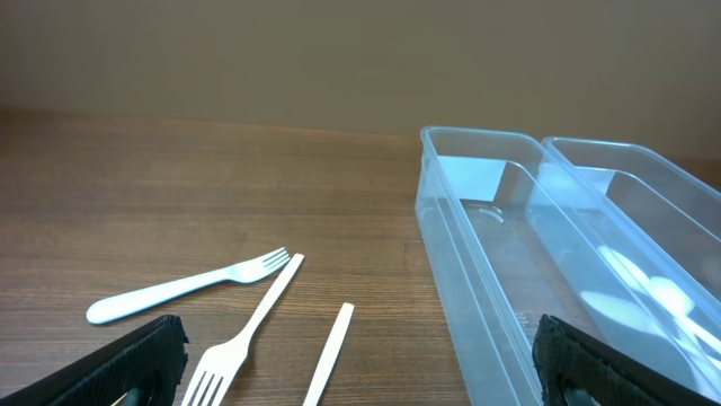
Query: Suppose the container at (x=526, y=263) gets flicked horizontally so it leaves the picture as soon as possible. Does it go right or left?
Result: right
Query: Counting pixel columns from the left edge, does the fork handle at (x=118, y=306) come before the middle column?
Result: yes
